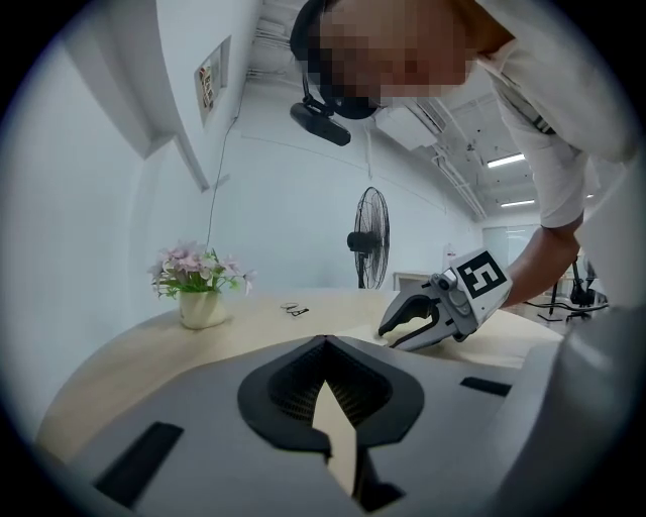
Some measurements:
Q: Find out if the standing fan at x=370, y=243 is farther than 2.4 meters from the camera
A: no
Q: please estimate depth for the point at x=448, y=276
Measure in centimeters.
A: 18 centimeters
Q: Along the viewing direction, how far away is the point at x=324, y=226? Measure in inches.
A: 62 inches
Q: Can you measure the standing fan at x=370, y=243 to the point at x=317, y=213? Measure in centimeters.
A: 74 centimeters
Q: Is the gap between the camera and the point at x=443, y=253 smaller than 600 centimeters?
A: yes
